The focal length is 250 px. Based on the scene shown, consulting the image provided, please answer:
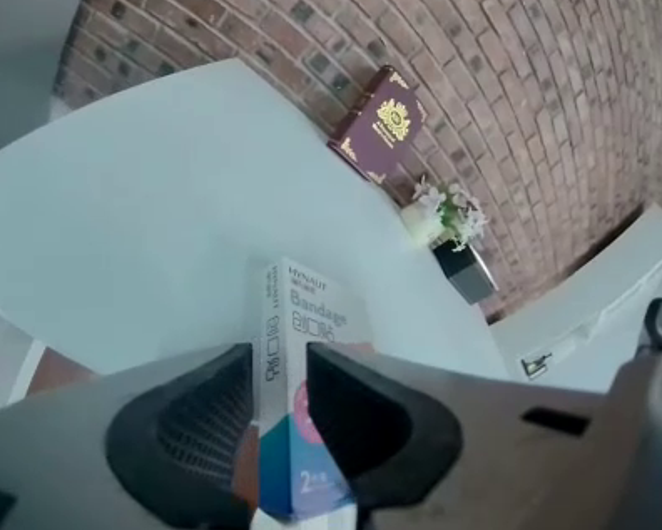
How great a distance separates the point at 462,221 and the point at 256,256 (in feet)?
1.878

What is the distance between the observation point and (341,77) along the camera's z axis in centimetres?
47.3

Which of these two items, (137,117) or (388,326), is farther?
(388,326)

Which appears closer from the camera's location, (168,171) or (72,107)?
(168,171)

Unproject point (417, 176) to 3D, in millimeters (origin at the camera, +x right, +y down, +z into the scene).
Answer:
(255, -246, 697)

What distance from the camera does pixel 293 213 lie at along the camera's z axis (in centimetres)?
25.1

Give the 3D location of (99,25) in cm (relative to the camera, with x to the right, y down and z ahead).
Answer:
(-50.5, -53.0, 24.9)

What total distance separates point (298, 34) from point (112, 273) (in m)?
0.570

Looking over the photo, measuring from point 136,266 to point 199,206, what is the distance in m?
0.067

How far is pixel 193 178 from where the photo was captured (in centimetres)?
15.9

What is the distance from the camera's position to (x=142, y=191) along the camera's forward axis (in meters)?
0.120

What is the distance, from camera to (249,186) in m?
0.213

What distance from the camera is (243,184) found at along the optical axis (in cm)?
20.7

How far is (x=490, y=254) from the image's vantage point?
101.4 centimetres

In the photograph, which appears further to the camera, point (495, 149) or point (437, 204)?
point (495, 149)

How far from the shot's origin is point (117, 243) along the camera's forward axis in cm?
9.8

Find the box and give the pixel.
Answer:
(300, 321)

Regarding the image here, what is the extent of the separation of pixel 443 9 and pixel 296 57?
35.5cm
